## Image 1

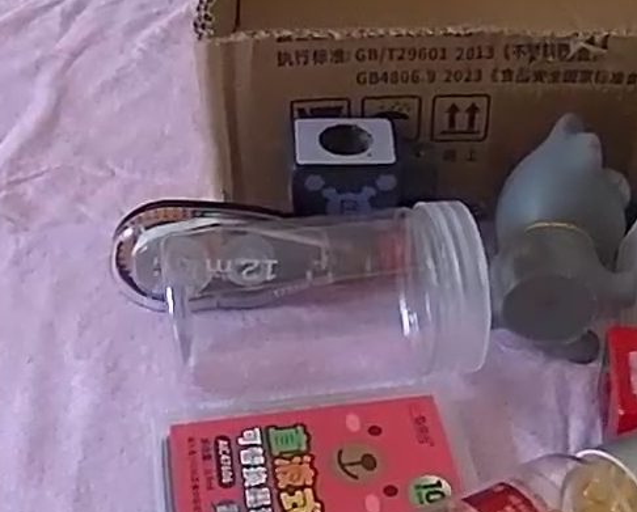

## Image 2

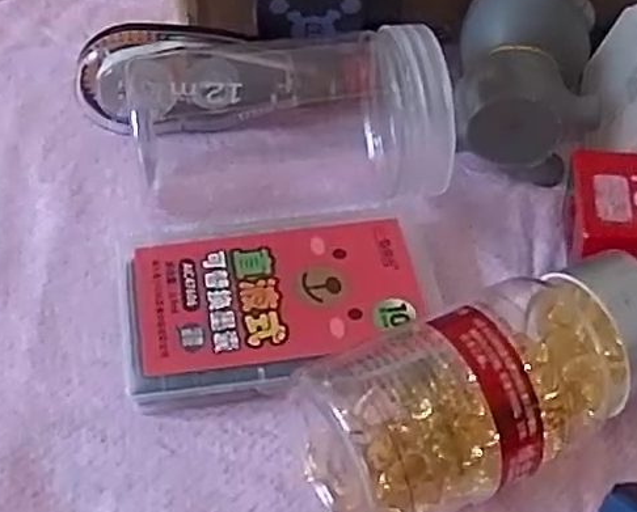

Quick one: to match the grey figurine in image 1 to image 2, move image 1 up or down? up
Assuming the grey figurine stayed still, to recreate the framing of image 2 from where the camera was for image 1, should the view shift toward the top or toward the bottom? toward the bottom
